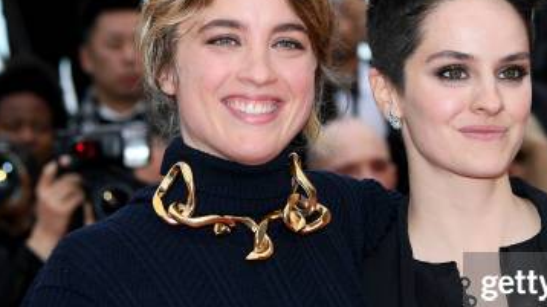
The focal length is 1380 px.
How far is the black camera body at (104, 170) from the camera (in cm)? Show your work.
Edge pixels: (99, 124), (99, 219)
True size ~ 25.4 cm
Size in pixels = 219 - 124 = 95 px
Depth = focal length * true size / size in pixels = 1380 * 25.4 / 95 = 369.0 cm
